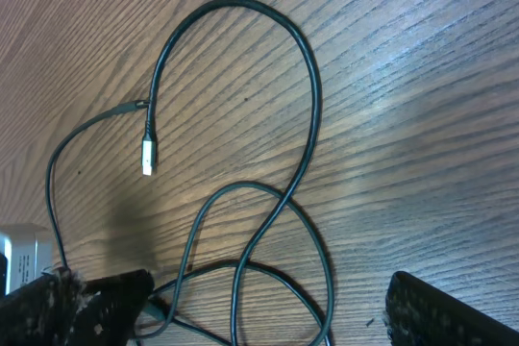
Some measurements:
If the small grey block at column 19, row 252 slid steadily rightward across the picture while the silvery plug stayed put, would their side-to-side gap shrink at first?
Yes.
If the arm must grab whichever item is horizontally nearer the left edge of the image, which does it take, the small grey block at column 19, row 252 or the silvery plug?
The small grey block.
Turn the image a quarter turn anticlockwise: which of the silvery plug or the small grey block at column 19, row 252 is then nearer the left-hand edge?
The silvery plug.
